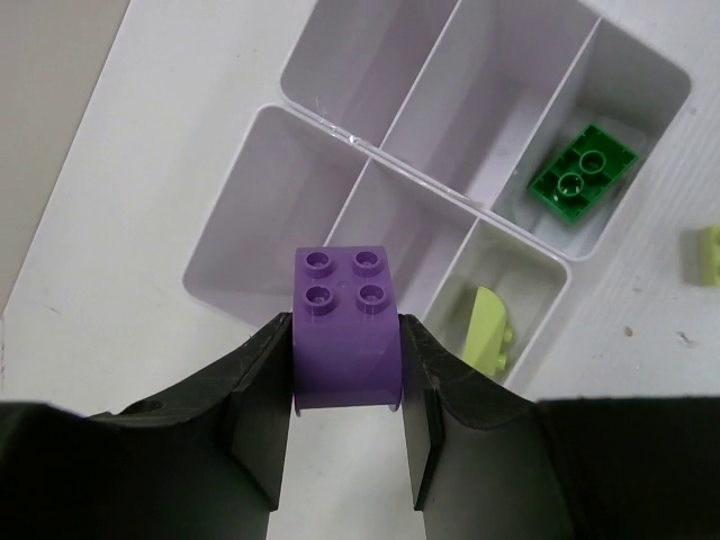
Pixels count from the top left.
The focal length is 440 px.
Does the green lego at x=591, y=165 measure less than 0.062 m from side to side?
Yep

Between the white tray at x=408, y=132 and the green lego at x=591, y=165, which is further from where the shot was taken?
The green lego

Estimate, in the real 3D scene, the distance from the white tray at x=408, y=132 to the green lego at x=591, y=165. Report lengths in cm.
11.6 cm

